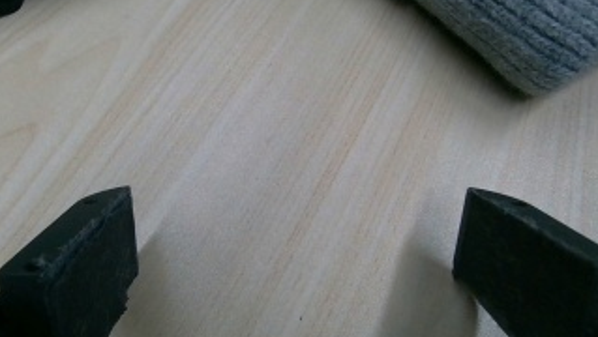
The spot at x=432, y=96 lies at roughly 137 mm from the camera.
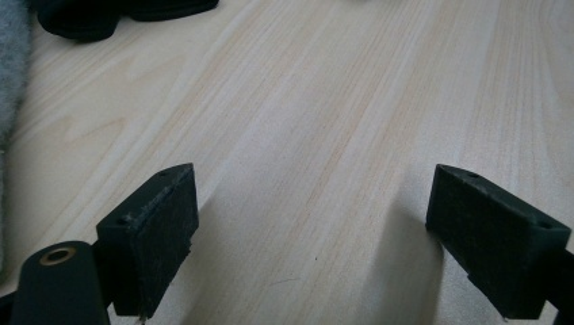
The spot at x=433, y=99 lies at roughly 131 mm from the camera.
